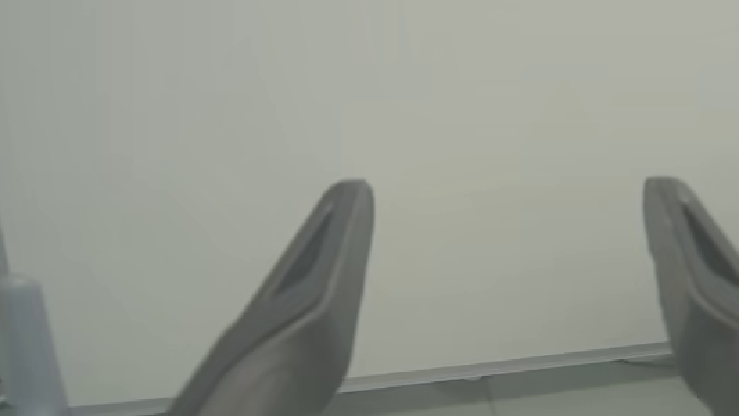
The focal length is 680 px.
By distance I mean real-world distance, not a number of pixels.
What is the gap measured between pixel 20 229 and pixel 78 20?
21.2 cm

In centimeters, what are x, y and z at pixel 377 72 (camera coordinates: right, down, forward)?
(0.9, -13.0, 65.7)

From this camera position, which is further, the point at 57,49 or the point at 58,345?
the point at 58,345

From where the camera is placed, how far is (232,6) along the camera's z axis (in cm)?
62.1

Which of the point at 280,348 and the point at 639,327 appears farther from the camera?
the point at 639,327

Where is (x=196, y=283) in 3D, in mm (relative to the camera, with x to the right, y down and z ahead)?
(-170, 75, 747)

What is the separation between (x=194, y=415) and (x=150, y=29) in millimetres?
604

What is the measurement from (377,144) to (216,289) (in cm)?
22.5

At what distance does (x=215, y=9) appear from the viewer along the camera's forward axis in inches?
24.45

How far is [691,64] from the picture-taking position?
26.76 inches

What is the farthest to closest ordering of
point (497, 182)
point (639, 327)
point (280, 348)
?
point (639, 327) → point (497, 182) → point (280, 348)

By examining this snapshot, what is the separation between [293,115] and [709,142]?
0.47 m

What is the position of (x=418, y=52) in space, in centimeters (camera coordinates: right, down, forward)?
(4.7, -15.0, 65.1)

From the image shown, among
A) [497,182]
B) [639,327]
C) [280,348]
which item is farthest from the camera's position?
[639,327]

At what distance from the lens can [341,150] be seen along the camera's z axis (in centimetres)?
69.2

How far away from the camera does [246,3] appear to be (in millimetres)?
620

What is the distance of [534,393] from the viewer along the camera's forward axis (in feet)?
2.96

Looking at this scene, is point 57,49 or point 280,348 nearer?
point 280,348

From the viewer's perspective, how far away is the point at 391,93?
0.67m

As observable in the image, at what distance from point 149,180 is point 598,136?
455 mm

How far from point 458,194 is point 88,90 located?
358 millimetres

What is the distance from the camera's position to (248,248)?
73.4 cm

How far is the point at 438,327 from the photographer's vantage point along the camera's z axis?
805mm
